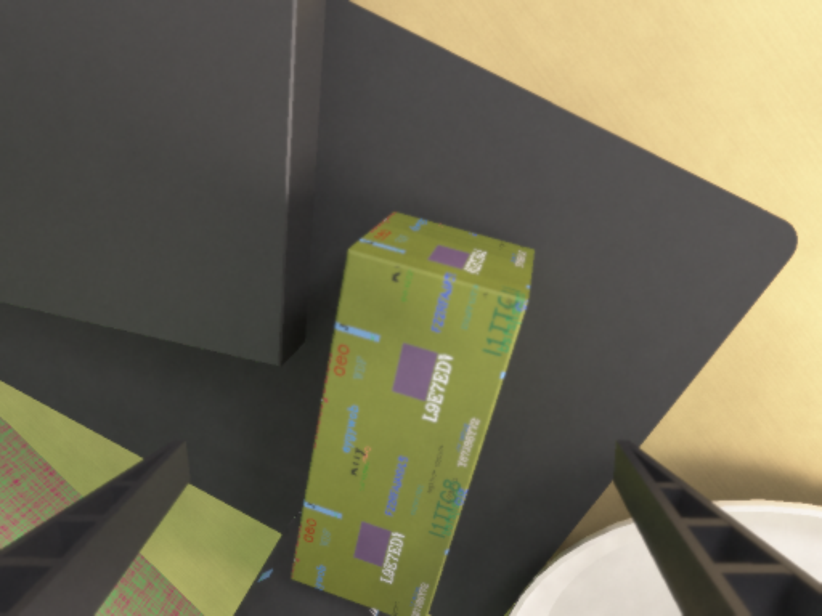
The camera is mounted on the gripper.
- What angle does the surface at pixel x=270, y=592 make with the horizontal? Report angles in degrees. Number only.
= 90
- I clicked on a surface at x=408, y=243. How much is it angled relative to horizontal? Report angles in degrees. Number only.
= 90
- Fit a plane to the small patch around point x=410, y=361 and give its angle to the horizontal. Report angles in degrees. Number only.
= 0
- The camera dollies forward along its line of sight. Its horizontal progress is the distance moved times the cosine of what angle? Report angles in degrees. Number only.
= 65
